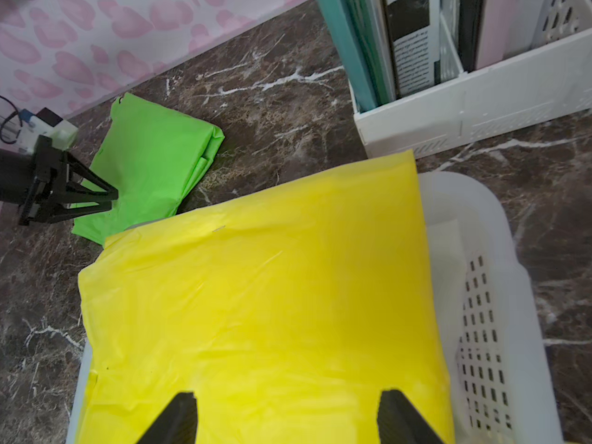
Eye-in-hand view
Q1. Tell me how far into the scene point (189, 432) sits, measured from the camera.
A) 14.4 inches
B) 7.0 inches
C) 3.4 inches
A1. C

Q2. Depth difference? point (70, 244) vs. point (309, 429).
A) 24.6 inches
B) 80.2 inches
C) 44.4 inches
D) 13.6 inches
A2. D

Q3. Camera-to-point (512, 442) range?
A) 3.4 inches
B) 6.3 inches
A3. B

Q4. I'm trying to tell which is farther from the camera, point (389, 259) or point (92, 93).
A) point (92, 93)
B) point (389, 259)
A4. A

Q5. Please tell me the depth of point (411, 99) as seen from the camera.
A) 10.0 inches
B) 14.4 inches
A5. A

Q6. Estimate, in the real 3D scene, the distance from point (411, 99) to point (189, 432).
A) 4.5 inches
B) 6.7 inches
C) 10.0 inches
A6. C

